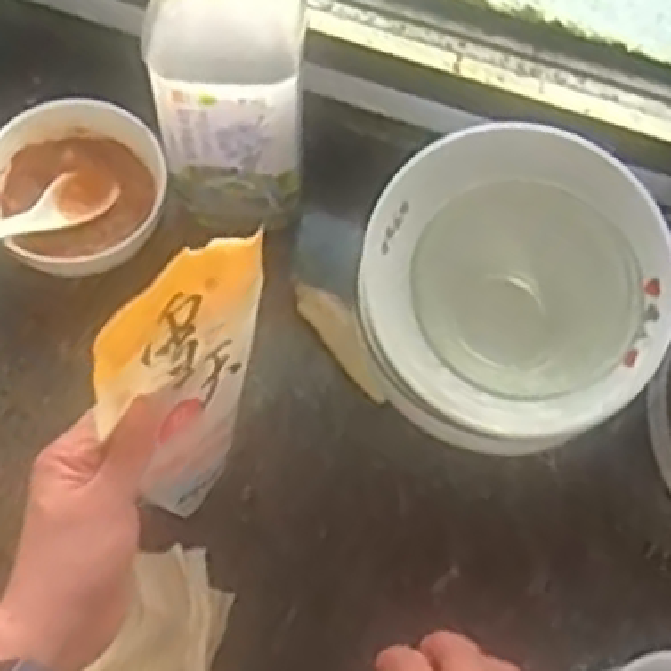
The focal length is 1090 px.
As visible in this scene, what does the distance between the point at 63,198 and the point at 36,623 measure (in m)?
0.311

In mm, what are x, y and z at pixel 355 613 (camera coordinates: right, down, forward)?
(11, 158, 635)

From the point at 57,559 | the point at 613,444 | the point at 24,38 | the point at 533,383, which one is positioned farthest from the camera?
the point at 24,38

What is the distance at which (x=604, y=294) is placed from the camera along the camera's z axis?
616 millimetres

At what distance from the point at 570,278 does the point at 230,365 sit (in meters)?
0.200

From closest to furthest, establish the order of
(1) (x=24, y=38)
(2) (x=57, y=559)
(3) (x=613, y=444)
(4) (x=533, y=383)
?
1. (2) (x=57, y=559)
2. (4) (x=533, y=383)
3. (3) (x=613, y=444)
4. (1) (x=24, y=38)

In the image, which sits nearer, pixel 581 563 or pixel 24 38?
pixel 581 563

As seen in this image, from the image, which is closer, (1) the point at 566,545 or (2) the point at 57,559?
(2) the point at 57,559

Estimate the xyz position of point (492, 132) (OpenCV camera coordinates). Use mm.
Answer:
(85, -111, 592)

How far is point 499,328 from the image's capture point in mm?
631

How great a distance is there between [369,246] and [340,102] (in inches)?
5.81

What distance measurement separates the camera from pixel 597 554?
64.8 centimetres

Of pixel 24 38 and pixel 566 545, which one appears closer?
pixel 566 545

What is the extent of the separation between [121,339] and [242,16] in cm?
19.6

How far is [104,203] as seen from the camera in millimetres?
700

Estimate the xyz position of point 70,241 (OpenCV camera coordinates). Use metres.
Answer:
(-0.166, -0.059, 0.680)

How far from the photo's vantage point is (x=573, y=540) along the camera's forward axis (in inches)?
25.57

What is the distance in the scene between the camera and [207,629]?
614 mm

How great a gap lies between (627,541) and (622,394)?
0.342ft

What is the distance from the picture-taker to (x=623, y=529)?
653 mm

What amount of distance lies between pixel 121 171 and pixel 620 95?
1.035 ft

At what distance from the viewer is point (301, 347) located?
2.302ft

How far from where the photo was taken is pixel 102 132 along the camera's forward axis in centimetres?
70.7
